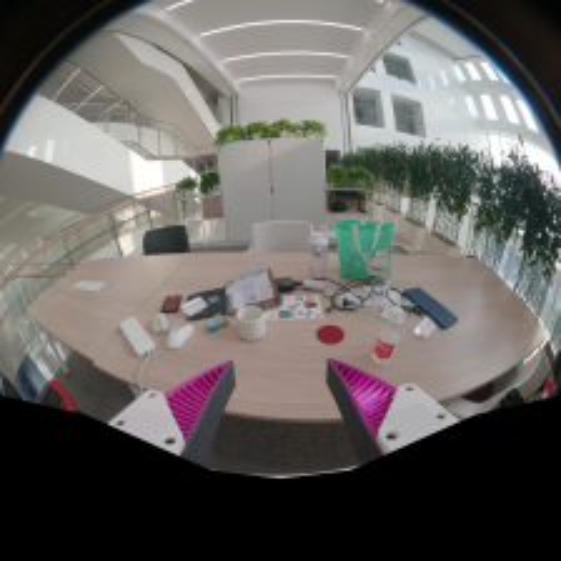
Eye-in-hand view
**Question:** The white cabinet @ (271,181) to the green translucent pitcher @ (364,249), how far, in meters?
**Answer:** approx. 2.397 meters

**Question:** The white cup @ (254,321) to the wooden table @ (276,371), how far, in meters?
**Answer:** approx. 0.160 meters

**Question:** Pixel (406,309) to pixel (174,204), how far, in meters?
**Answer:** approx. 5.494 meters

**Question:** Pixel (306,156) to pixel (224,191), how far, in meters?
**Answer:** approx. 1.292 meters

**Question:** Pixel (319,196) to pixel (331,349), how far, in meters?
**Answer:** approx. 2.701 meters

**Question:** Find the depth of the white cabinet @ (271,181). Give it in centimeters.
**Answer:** approx. 286.9 centimeters

